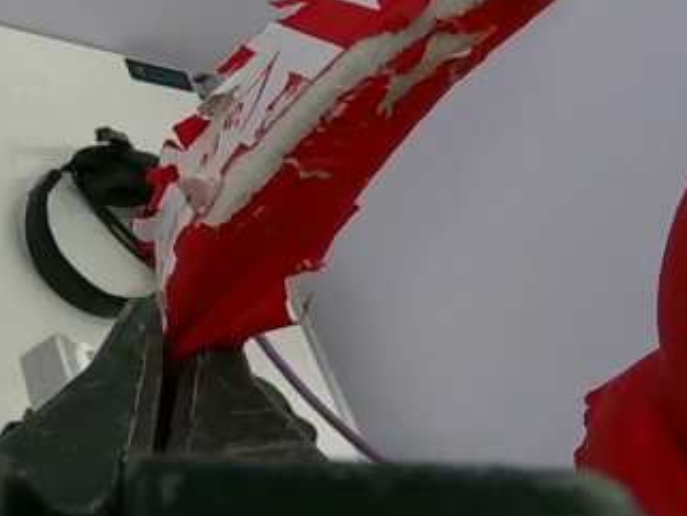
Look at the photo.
Which is closer to where the photo was taken from, the spot at pixel <512, 401> or the red headband seen at <339, 73>?
The red headband seen at <339, 73>.

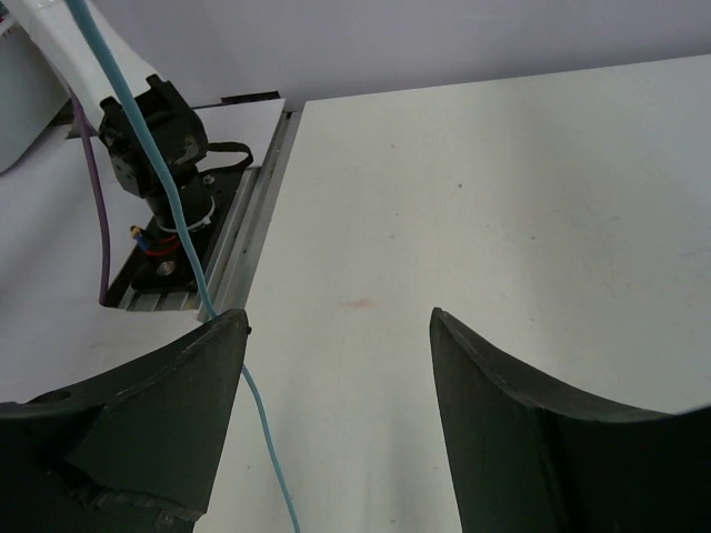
Which is closer to where the photo was taken from, the spot at pixel <484, 424> or the spot at pixel <236, 140>?
The spot at pixel <484, 424>.

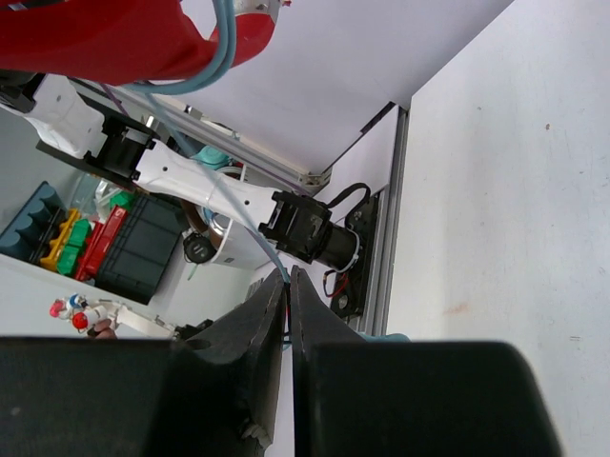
Which is closer to where the photo was taken from, the spot at pixel <528, 313> or the spot at pixel <250, 434>?
The spot at pixel <250, 434>.

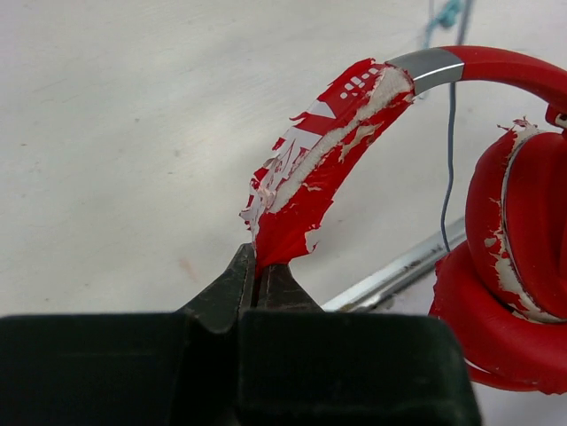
Which is closer to where the photo was taken from, the headband seen at <328, 143> or the spot at pixel <397, 224>?
The headband seen at <328, 143>.

